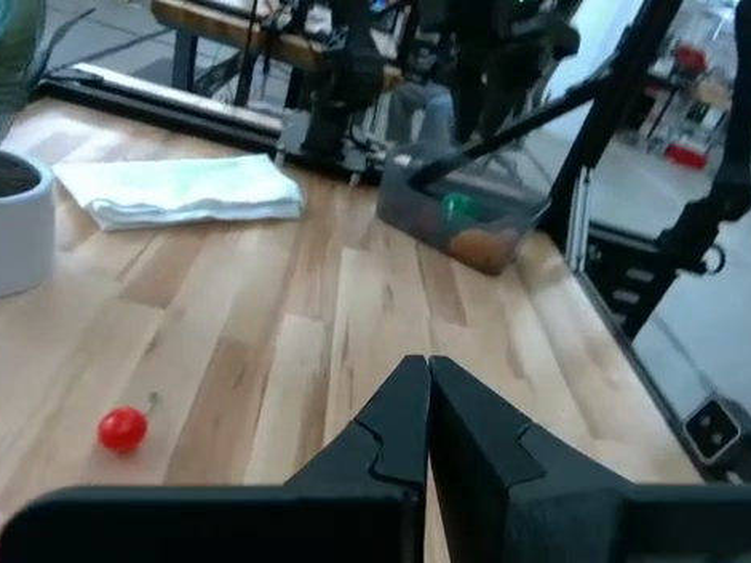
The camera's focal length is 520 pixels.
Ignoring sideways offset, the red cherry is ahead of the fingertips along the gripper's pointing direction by 5.8 inches.
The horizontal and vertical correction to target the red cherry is 6.2 inches left and 4.4 inches down.
